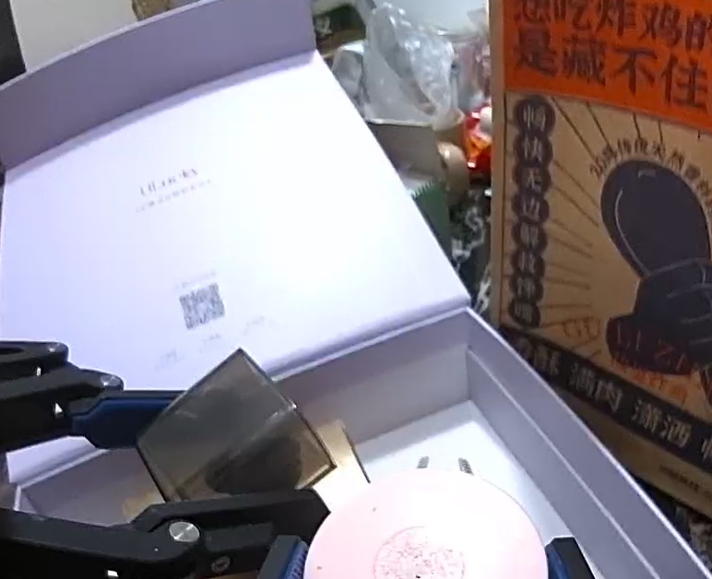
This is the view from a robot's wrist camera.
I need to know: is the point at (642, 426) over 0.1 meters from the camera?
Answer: Yes.
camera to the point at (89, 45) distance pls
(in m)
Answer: 0.30
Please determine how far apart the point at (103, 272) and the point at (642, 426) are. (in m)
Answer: 0.26
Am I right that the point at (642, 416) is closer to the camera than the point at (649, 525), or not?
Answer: No.
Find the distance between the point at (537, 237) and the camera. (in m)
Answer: 0.21
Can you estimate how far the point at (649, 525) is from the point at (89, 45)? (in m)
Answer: 0.37
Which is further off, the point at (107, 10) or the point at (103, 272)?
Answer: point at (107, 10)
